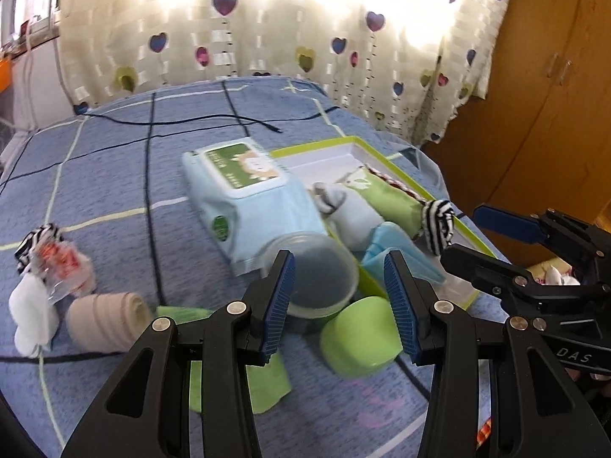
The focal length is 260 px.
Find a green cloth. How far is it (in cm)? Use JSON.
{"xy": [393, 204], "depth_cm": 29.5}
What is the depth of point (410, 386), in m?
0.170
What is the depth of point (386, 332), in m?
0.154
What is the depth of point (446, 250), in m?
0.134
